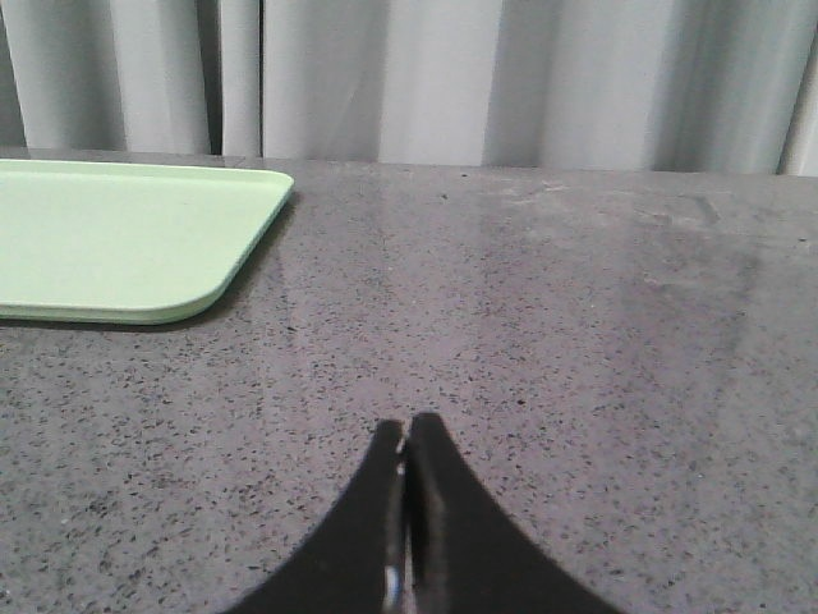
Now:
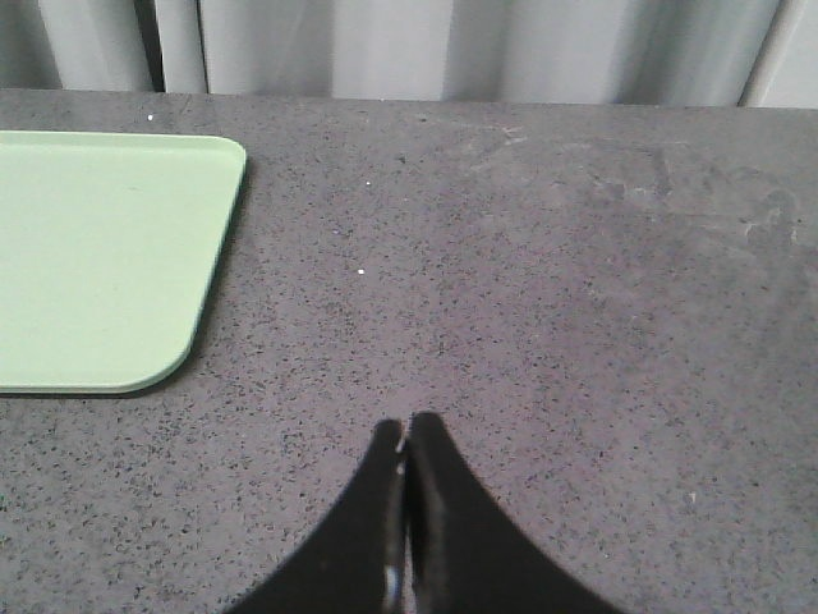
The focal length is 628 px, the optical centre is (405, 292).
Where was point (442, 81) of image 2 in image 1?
[482, 148]
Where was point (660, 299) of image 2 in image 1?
[724, 287]
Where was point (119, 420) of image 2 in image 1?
[137, 346]
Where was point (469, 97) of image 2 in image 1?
[508, 166]
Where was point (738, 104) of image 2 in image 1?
[776, 173]
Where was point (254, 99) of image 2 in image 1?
[304, 161]
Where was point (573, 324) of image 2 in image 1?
[631, 300]
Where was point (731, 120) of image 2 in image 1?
[773, 182]
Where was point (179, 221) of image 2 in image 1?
[222, 223]
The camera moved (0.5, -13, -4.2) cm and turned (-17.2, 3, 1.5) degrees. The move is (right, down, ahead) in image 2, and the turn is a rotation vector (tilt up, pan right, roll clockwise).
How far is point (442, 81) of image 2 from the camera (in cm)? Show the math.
In image 1: (482, 148)
Lens distortion: small
With the camera's turn undone = (482, 148) rotated by (17.2, -3, -1.5) degrees = (449, -73)
Parallax in y = -73 − 81 = -154 px
Pixels from centre = -73 − 292 = -365 px
Depth = (focal length × move down − pixels from centre × move ahead) ÷ parallax = (628 × (-13) − (-365) × (-4.2)) ÷ (-154) = (-8164 − 1533) ÷ (-154) = -9697 ÷ (-154) = 63.0 cm
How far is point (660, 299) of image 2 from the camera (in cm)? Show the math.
In image 1: (724, 287)
Lens distortion: small
With the camera's turn undone = (724, 287) rotated by (17.2, -3, -1.5) degrees = (696, 86)
Parallax in y = 86 − 299 = -213 px
Pixels from centre = 86 − 292 = -206 px
Depth = (focal length × move down − pixels from centre × move ahead) ÷ parallax = (628 × (-13) − (-206) × (-4.2)) ÷ (-213) = (-8164 − 865.2) ÷ (-213) = -9029.2 ÷ (-213) = 42.4 cm
